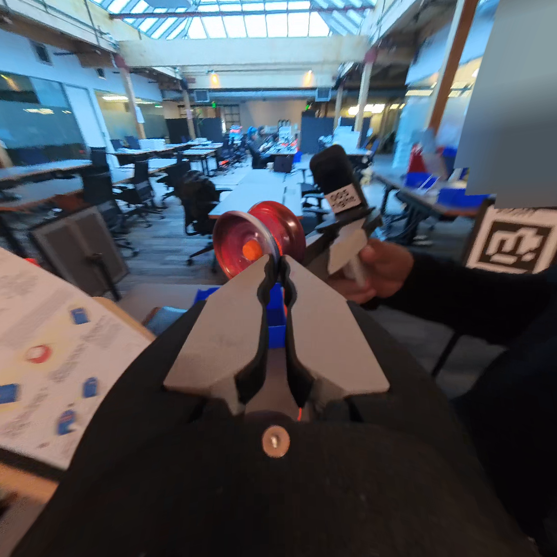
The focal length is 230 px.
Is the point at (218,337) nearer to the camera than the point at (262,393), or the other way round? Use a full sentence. Between the point at (262,393) and the point at (218,337), the one closer to the camera is the point at (218,337).
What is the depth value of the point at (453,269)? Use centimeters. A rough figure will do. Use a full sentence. Judging by eye, the point at (453,269) is 32 cm from the camera.
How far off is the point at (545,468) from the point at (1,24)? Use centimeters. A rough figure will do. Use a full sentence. The Euclidean distance from the point at (1,24) to the point at (545,468) measures 835 cm.
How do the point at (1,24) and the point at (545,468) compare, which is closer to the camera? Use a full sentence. Of the point at (1,24) and the point at (545,468), nearest the camera position is the point at (545,468).
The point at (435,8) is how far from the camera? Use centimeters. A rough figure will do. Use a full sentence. The distance between the lens and the point at (435,8) is 462 cm.
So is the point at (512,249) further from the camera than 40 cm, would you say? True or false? true
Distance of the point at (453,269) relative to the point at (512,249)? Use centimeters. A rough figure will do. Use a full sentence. The estimated distance from the point at (453,269) to the point at (512,249) is 73 cm.
